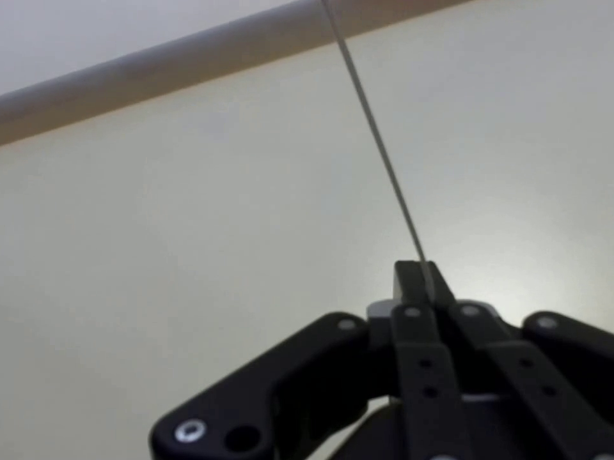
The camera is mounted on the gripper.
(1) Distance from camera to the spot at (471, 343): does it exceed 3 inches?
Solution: yep
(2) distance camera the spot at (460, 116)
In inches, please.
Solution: 8.6 inches
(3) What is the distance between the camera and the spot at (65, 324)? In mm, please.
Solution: 242 millimetres
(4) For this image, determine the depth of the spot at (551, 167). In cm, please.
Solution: 21.2 centimetres
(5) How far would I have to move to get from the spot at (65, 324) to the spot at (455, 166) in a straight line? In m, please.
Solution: 0.207 metres
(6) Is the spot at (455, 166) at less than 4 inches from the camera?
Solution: nope
